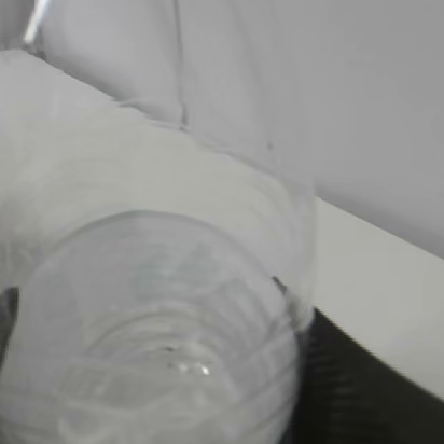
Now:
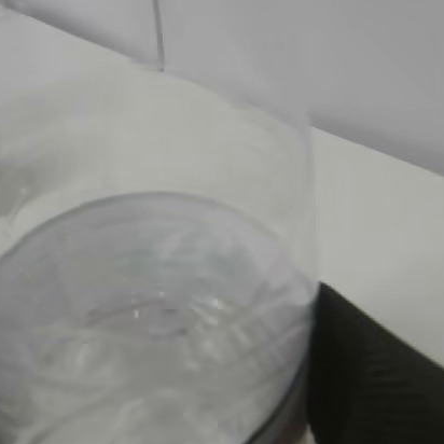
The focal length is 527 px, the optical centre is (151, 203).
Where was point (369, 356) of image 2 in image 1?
on the gripper
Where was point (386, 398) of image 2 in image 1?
on the gripper
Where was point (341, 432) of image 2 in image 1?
on the gripper
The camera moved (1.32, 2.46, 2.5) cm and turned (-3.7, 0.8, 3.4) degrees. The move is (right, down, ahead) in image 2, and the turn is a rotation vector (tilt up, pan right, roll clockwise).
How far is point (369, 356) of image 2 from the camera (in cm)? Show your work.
Match in image 1: it moves with the camera, so can't triangulate
Depth by eye ≈ 8.3 cm
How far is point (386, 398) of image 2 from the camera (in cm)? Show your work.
Match in image 1: it moves with the camera, so can't triangulate
Depth by eye ≈ 7.8 cm
